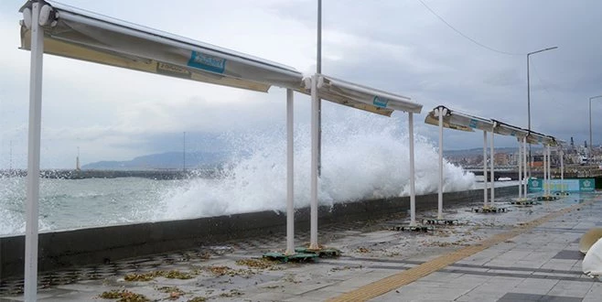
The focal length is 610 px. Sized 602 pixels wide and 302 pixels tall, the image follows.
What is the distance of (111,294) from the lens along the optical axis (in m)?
6.83

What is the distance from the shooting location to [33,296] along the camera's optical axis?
17.8 feet

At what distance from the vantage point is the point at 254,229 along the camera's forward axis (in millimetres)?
13500

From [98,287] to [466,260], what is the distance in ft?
18.1

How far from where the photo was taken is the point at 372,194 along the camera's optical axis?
25422mm

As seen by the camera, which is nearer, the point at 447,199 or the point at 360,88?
the point at 360,88

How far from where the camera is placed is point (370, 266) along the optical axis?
906cm

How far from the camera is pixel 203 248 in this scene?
11.4m

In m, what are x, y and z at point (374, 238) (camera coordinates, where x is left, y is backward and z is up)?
(-1.57, -13.00, -1.86)

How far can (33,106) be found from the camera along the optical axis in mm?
5355

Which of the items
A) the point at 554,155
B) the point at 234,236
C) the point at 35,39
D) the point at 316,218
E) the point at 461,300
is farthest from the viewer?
the point at 554,155

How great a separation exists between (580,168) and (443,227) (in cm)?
6889

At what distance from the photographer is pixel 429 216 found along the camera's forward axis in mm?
19250

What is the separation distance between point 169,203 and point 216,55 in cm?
1210

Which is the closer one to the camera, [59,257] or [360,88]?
[59,257]

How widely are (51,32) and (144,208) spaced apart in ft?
103

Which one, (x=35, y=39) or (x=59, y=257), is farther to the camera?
(x=59, y=257)

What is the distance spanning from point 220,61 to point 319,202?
34.0 ft

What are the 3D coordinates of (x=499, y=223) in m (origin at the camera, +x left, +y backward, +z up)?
(-5.36, -16.45, -1.96)

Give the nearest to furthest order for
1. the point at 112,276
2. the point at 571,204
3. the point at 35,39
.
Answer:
the point at 35,39 < the point at 112,276 < the point at 571,204

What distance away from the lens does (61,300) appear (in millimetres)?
6586

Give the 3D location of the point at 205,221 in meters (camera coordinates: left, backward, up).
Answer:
(1.88, -11.98, -1.37)

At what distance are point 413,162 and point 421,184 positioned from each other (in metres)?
19.7
